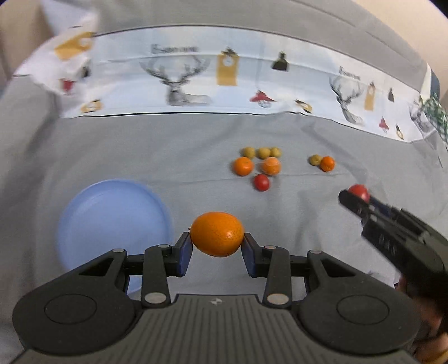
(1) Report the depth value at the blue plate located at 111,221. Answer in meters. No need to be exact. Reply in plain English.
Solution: The z-distance from the camera to the blue plate located at 111,221 is 0.31 meters.
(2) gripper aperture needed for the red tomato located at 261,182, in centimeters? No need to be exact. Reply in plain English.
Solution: The physical width of the red tomato located at 261,182 comes out to 3 centimeters.
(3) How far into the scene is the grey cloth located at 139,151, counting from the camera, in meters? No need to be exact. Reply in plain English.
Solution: Relative to the camera, the grey cloth located at 139,151 sits at a depth of 0.41 meters.
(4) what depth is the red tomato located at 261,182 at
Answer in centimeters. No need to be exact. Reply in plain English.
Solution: The red tomato located at 261,182 is at a depth of 39 centimeters.
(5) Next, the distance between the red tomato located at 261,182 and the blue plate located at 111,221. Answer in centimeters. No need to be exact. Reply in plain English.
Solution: Measured point to point, the red tomato located at 261,182 and the blue plate located at 111,221 are 28 centimeters apart.
